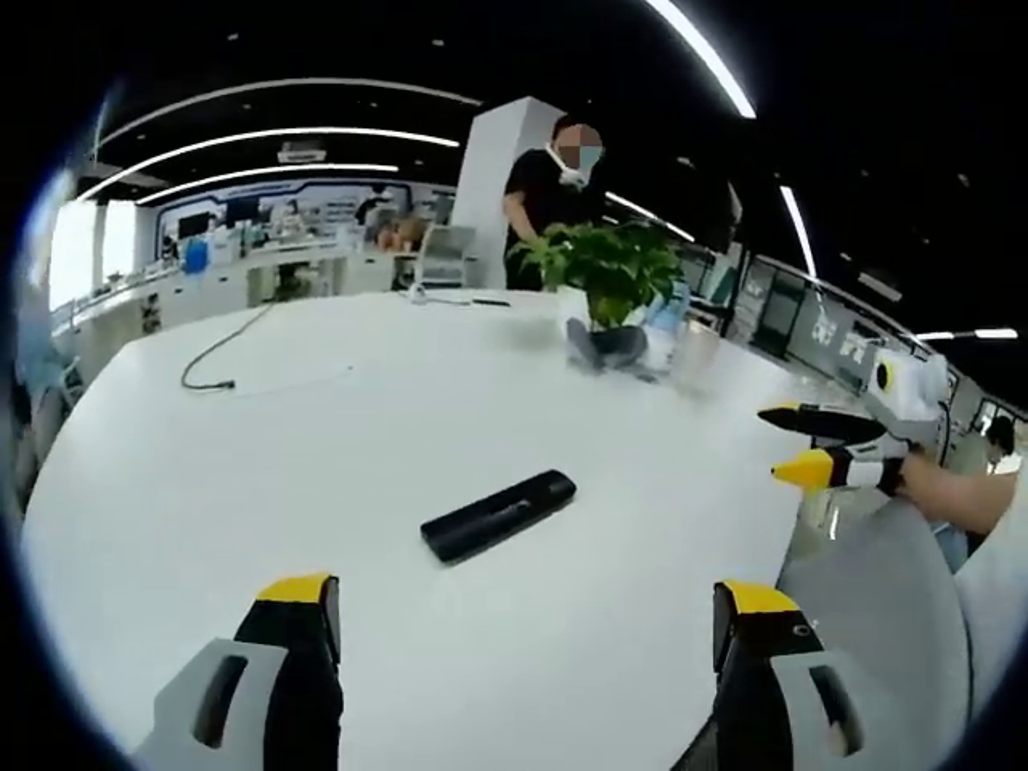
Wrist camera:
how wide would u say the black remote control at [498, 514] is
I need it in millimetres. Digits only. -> 39
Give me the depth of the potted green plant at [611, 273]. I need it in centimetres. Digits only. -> 63.8
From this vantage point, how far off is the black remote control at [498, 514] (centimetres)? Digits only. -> 27.1
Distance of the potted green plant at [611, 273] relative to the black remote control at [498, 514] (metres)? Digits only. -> 0.550
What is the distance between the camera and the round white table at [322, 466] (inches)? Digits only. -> 11.3
